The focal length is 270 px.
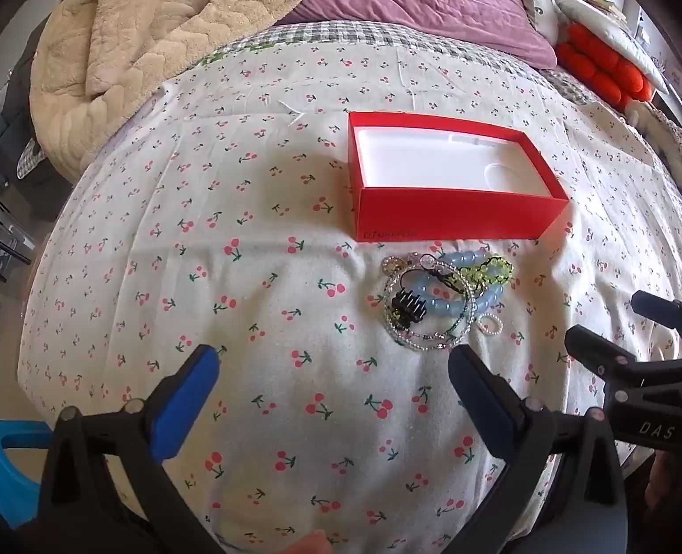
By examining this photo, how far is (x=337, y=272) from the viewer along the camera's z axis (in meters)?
0.190

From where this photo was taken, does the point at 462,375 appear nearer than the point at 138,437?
No

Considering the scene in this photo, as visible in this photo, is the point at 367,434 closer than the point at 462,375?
No

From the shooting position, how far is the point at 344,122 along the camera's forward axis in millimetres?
267

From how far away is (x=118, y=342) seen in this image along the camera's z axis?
164 millimetres

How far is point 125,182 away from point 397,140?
319 millimetres

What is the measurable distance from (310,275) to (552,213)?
0.205 meters

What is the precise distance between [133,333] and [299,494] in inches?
6.66

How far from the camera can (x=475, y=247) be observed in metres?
0.205

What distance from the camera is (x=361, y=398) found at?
150 millimetres

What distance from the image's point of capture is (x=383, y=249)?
200 mm

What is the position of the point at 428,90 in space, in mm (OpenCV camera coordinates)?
(123, -255, 296)

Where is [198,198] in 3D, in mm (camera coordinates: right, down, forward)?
(-131, -72, 220)

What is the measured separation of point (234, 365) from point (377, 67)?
0.428 meters

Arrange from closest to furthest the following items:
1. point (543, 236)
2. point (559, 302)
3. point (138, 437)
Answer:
point (138, 437) < point (559, 302) < point (543, 236)

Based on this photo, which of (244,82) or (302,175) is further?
(244,82)

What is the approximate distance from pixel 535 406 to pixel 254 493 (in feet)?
0.515

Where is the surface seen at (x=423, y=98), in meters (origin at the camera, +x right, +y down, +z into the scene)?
(0.109, -0.230, 0.286)

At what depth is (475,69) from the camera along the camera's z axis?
32.2 centimetres

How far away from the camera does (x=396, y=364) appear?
0.162 metres

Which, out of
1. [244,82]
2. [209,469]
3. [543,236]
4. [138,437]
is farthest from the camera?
[244,82]

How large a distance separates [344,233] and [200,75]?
16.10 inches

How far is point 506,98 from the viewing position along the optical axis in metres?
0.325
